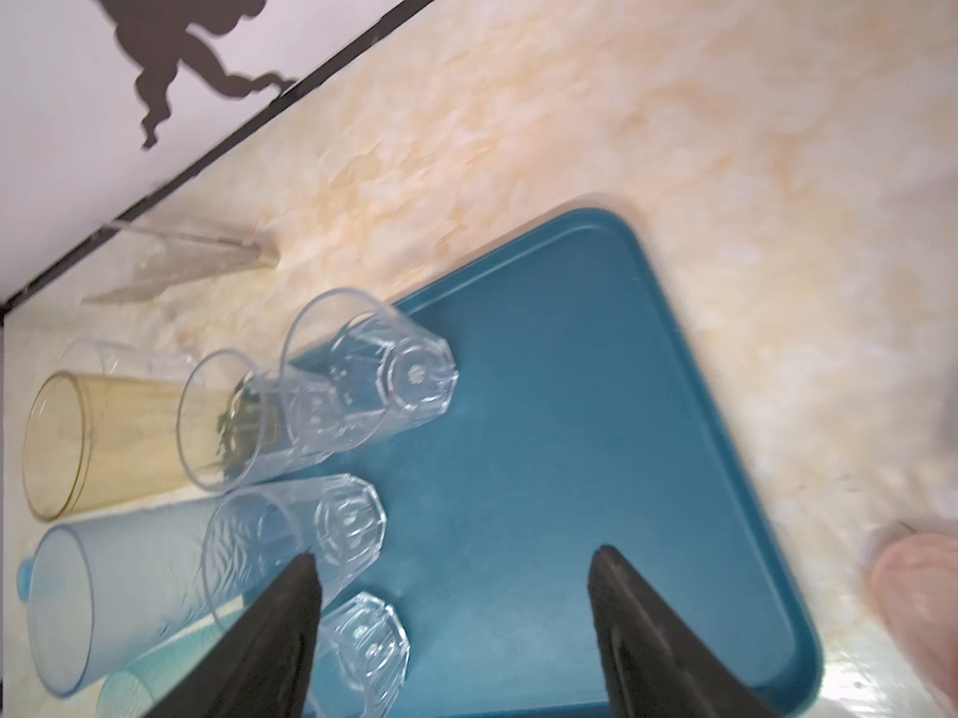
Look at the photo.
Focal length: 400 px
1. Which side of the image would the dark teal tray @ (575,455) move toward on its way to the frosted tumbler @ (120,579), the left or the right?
left
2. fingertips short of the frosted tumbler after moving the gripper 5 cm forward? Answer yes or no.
Yes.
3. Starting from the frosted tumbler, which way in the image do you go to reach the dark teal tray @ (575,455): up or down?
up
